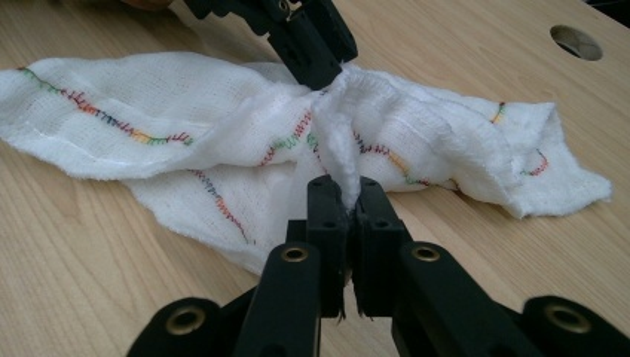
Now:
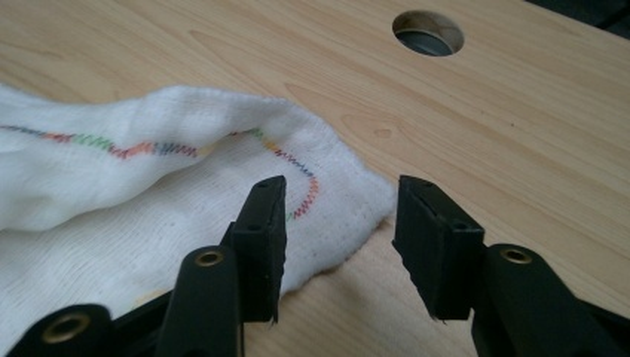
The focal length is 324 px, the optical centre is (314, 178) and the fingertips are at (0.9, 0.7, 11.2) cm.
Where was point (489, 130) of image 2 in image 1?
[621, 113]
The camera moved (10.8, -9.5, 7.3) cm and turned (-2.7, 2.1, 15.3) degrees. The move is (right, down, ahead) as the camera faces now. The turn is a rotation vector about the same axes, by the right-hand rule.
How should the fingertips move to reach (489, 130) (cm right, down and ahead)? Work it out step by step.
In image 1: (621, 113)
Lens distortion: small
Corrected for the turn = (621, 113) rotated by (2.7, -2.1, -15.3) degrees = (575, 23)
Parallax in y = 23 − 130 = -107 px
Pixels from centre = 23 − 178 = -155 px
Depth = (focal length × move down − pixels from centre × move ahead) / parallax = (324 × (-9.5) − (-155) × 7.3) / (-107) = (-3078 − (-1131.5)) / (-107) = -1946.5 / (-107) = 18.2 cm
Right of the camera = (x − centre x) × depth / focal length = (489 − 314) × 18.2 / 324 = 9.8 cm
Down from the camera = (y − centre y) × depth / focal length = (130 − 178) × 18.2 / 324 = -2.7 cm
Offset = (right, down, depth) − fingertips = (9.8, -2.7, 18.2) − (0.9, 0.7, 11.2) = (8.9, -3.4, 7.0) cm
Between the fingers? no
